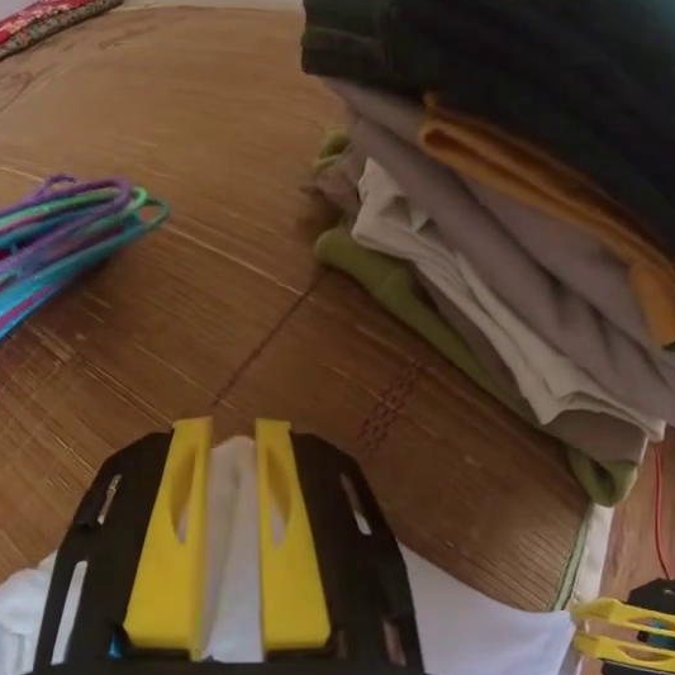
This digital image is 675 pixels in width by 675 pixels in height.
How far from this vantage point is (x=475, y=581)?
249 mm

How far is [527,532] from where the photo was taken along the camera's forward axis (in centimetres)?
28.5

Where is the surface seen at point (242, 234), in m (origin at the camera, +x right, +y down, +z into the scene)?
(-0.102, -0.119, 0.394)

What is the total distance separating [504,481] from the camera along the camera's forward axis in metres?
0.30

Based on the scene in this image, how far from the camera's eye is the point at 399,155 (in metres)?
0.27

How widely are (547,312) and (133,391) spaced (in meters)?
0.35

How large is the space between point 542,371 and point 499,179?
6.68 inches

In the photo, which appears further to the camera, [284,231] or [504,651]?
[284,231]

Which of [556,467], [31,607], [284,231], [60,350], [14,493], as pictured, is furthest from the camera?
[284,231]

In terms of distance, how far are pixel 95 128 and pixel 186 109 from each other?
168 millimetres

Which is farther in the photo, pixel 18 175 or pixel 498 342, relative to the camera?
pixel 18 175

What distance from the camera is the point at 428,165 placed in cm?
26.1

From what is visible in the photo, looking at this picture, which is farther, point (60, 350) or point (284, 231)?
point (284, 231)

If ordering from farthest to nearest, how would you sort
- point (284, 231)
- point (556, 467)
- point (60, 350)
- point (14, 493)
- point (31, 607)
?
point (284, 231) → point (556, 467) → point (60, 350) → point (14, 493) → point (31, 607)

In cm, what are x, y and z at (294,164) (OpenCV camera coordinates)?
(-4.9, -24.8, 48.9)

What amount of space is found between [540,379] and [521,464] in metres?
0.09

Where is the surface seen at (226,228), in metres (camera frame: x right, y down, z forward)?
(-0.121, -0.129, 0.396)

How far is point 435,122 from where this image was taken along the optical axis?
7.78 inches

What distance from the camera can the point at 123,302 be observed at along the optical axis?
1.047ft

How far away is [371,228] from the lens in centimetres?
32.1

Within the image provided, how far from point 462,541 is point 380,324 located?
0.697 feet

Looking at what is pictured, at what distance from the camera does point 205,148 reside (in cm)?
48.5

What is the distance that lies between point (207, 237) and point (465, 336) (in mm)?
287
